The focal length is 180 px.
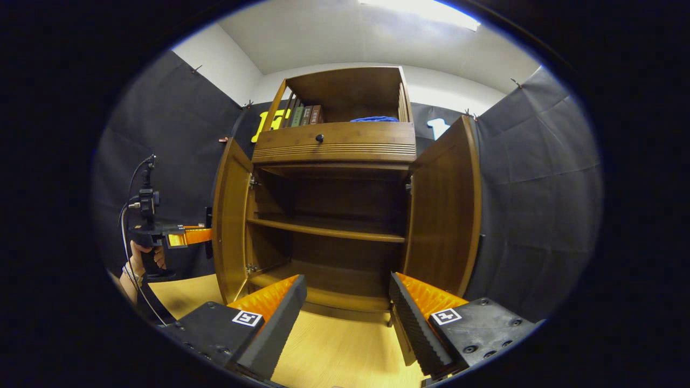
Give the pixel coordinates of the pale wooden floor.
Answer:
(333,350)

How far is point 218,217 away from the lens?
344mm

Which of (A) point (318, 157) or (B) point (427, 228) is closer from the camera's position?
(B) point (427, 228)

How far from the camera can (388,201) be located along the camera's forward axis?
31.22 inches

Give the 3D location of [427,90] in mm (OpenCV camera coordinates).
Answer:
(809, -1209, 1263)

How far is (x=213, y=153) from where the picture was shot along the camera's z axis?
2.953ft

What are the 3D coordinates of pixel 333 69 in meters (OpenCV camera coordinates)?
(-0.059, -0.707, 0.619)

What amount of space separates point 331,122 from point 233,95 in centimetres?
143.4

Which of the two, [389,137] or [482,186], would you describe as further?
[482,186]

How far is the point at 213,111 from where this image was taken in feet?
2.620

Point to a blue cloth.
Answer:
[374, 119]

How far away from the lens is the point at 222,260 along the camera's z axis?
34.3 cm

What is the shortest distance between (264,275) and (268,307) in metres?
0.659

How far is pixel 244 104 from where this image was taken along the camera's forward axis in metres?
1.134

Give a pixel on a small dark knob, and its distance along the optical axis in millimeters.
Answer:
(319, 138), 494 millimeters

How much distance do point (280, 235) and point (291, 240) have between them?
0.394 feet

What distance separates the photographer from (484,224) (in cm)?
82.6

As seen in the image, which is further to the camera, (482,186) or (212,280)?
(482,186)

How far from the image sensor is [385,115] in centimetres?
89.7

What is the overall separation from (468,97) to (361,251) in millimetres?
2006

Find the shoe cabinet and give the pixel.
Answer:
(333, 215)
